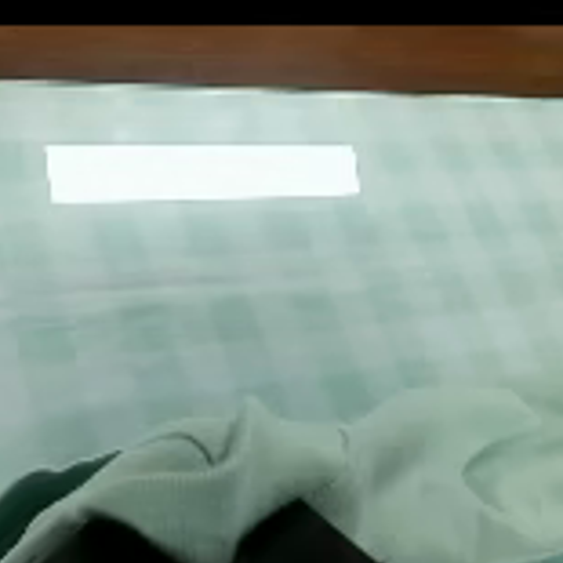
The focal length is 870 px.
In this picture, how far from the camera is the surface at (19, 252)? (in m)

0.633 m

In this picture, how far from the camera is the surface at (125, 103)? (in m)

0.756 m

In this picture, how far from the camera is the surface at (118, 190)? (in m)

0.703 m

